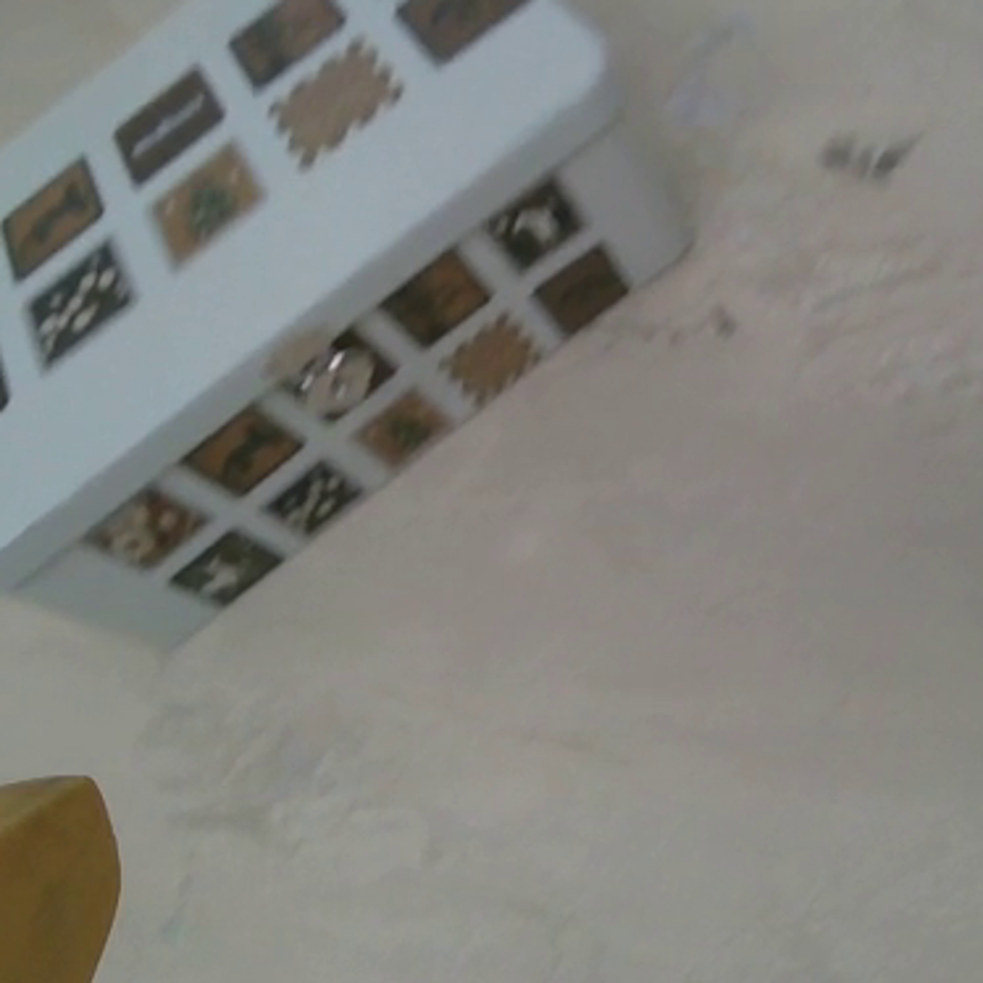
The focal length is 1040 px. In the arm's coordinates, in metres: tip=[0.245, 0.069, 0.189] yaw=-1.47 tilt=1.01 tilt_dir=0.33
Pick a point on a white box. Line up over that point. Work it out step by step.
White box: at (371, 140)
Where the gripper would land: (896, 947)
Error right in the image ≈ -0.115 m
Error up in the image ≈ 0.211 m
Image right, in the arm's axes = (cos(yaw), sin(yaw)) = (cos(-1.47), sin(-1.47)) = (0.101, -0.995)
Image up, in the arm's axes = (-sin(yaw), cos(yaw)) = (0.995, 0.101)
Move = error right × image right + error up × image up = -0.115 × (0.101, -0.995) + 0.211 × (0.995, 0.101) = (0.198, 0.136) m
New position = tip + move = (0.245, 0.069) + (0.198, 0.136) = (0.443, 0.205) m
Length of the move = √(0.198² + 0.136²) = 0.240 m
Lined up already (within 0.02 m)? 0.240 ≥ 0.02, so no
